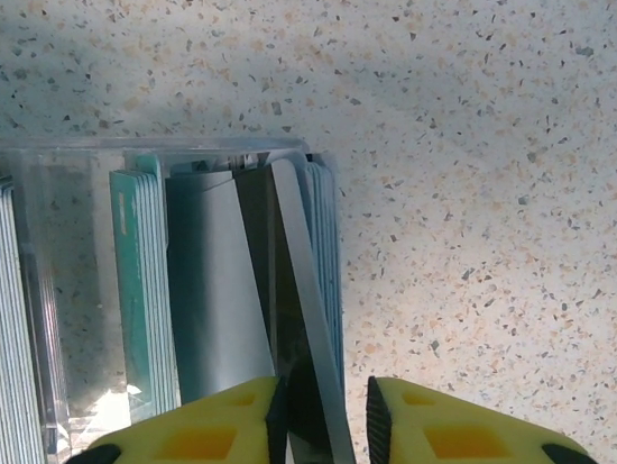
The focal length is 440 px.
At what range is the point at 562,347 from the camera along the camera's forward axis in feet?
0.609

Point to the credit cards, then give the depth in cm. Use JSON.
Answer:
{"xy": [140, 287], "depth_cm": 10.4}

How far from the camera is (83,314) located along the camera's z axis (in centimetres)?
16.0

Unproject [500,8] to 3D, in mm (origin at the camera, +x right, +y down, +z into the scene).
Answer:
(71, -82, 159)

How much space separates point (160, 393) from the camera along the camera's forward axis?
0.108 metres

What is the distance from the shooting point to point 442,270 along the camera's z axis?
173 millimetres

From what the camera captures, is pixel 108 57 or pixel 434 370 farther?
pixel 434 370

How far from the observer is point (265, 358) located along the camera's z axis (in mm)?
103

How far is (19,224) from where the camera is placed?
0.329ft

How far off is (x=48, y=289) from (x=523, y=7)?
19.9 cm

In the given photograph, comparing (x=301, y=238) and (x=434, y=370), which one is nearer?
(x=301, y=238)

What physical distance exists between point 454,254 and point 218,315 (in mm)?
102

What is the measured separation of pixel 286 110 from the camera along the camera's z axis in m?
0.156

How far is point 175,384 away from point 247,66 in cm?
10.5

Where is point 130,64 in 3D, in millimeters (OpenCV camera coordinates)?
(-59, -56, 148)

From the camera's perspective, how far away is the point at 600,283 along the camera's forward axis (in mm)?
183

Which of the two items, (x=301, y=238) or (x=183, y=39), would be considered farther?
(x=183, y=39)

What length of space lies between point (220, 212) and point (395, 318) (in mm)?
97
